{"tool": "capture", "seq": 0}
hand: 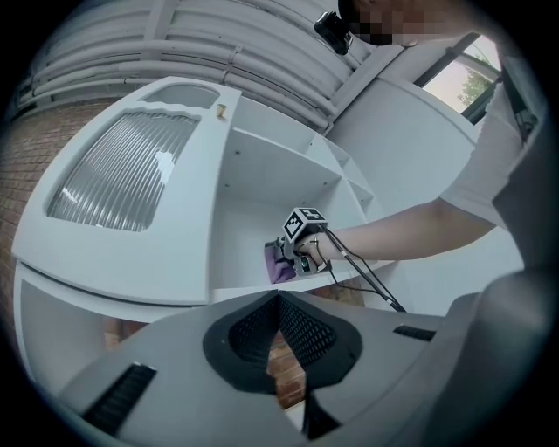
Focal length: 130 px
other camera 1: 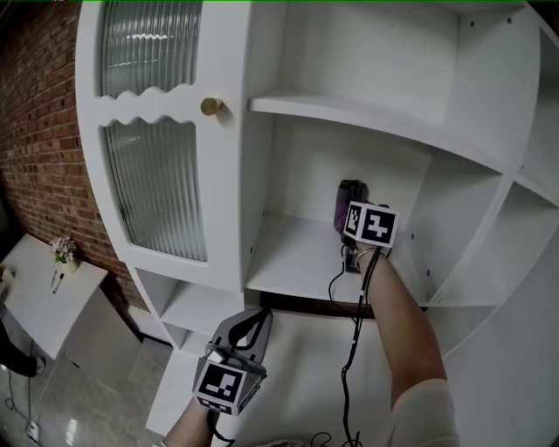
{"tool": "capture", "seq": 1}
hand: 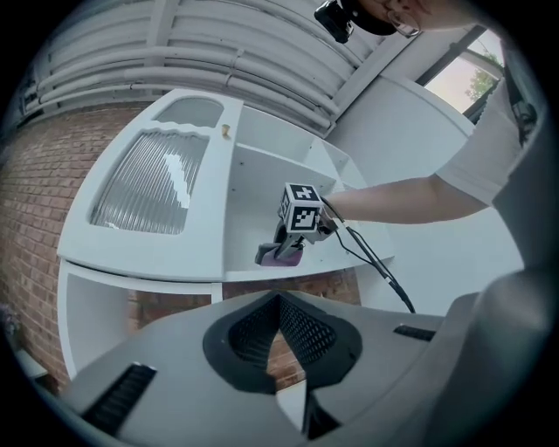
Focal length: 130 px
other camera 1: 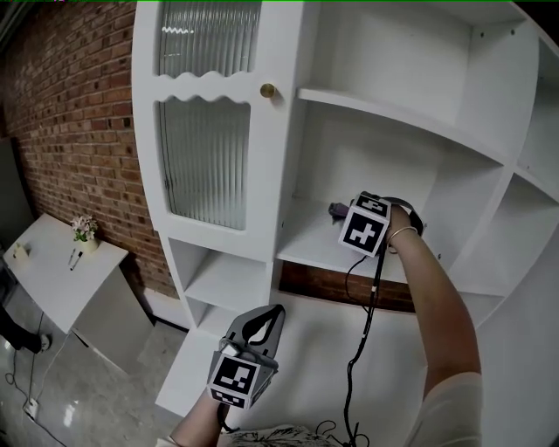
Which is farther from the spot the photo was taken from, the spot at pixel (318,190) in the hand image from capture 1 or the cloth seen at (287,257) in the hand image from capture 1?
the spot at pixel (318,190) in the hand image from capture 1
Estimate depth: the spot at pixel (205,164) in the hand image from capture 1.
8.8 in
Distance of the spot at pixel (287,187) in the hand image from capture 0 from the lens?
17.8 in
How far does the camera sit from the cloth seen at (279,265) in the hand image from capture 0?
15.1 in
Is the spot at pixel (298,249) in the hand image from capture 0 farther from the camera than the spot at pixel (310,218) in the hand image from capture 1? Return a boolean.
true
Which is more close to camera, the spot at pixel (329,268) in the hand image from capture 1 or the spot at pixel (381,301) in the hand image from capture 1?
the spot at pixel (329,268) in the hand image from capture 1
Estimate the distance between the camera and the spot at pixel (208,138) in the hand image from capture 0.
6.9 in
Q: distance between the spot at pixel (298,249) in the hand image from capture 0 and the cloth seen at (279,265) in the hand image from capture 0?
4.2 in
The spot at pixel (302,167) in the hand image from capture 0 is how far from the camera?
15.1 in
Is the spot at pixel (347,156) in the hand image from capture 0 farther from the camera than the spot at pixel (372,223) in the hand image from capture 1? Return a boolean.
true
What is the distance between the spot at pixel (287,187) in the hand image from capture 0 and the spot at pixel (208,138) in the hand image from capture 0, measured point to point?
12.2 in
